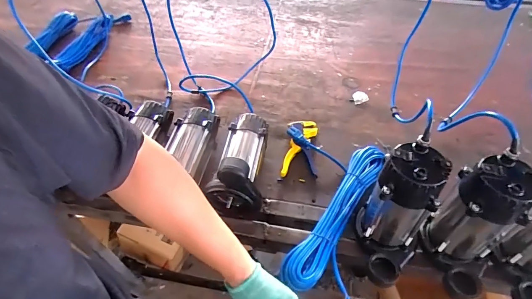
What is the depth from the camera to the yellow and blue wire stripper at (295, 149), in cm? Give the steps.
Edges: (288, 124), (286, 175)
Physical size across the view ≈ 12.8 cm
Size in the image = √((288 - 286)² + (175 - 124)²) = 51 px
Focal length ≈ 330 px
Depth = focal length × physical size / size in the image = 330 × 12.8 / 51 = 82.8 cm
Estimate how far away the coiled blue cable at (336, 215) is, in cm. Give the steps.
Edges: (379, 149), (288, 287)
Physical size across the view ≈ 33.8 cm
Size in the image = √((379 - 288)² + (287 - 149)²) = 165 px
Depth = focal length × physical size / size in the image = 330 × 33.8 / 165 = 67.6 cm
